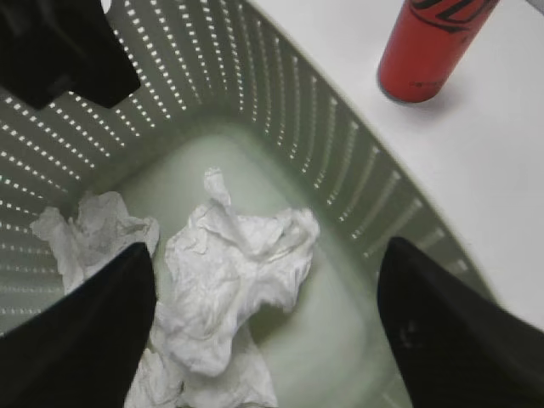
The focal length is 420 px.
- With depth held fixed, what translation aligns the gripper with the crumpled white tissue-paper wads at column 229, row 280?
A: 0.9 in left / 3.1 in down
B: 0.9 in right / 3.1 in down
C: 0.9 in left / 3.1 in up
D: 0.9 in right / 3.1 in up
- A: 0.9 in left / 3.1 in down
